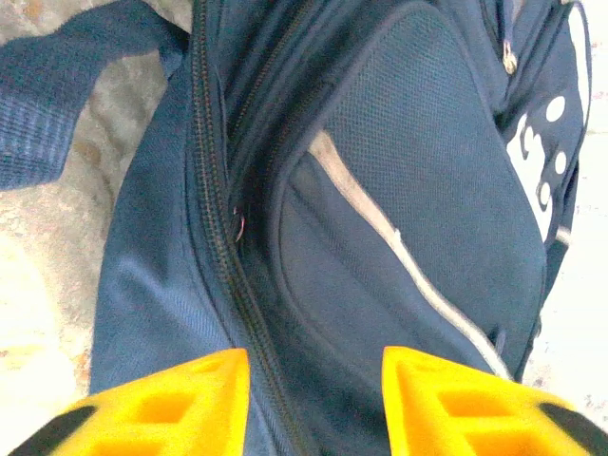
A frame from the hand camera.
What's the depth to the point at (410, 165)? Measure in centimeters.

17 cm.

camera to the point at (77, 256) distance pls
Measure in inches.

6 in.

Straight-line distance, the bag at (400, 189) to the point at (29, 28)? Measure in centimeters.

16 cm.

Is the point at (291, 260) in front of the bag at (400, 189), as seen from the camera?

Yep.

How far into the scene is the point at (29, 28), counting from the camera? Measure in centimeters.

13 cm.

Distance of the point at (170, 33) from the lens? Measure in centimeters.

14 cm.

